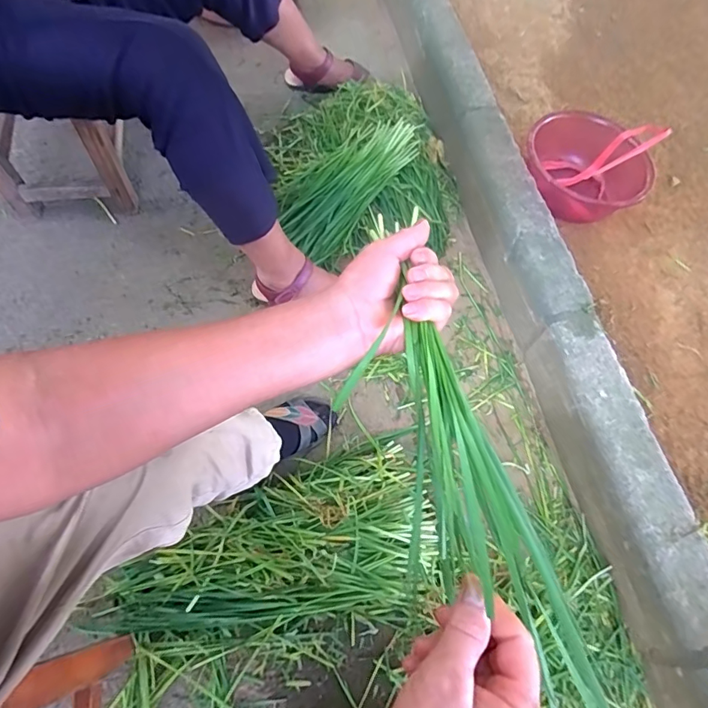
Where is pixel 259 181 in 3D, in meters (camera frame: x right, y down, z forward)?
(-0.139, -0.252, 0.699)

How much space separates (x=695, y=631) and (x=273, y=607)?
555mm

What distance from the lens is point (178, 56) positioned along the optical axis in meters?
0.568

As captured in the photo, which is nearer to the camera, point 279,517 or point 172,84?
point 172,84

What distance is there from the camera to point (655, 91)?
1.188 meters

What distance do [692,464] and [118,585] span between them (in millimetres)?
906

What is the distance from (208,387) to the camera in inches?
12.10

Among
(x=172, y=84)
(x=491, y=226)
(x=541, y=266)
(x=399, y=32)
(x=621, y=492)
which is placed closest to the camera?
(x=172, y=84)

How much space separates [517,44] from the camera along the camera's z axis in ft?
4.040

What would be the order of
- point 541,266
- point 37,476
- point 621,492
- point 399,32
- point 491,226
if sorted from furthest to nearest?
point 399,32 → point 491,226 → point 541,266 → point 621,492 → point 37,476

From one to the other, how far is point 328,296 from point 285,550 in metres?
0.473

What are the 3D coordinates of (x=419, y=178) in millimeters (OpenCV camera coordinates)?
(140, -371, 1014)

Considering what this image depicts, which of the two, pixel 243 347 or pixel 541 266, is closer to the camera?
pixel 243 347

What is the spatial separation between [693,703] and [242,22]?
53.05 inches

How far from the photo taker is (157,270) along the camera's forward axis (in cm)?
93.1

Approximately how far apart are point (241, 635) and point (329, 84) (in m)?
1.148

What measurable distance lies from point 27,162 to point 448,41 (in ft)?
3.130

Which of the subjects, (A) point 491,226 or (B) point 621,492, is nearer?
(B) point 621,492

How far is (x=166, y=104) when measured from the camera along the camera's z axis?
23.64 inches

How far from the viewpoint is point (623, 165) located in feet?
3.214

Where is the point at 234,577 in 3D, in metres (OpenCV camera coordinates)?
(-0.165, 0.308, 0.652)

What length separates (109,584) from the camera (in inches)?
26.73

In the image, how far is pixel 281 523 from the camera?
0.699 metres
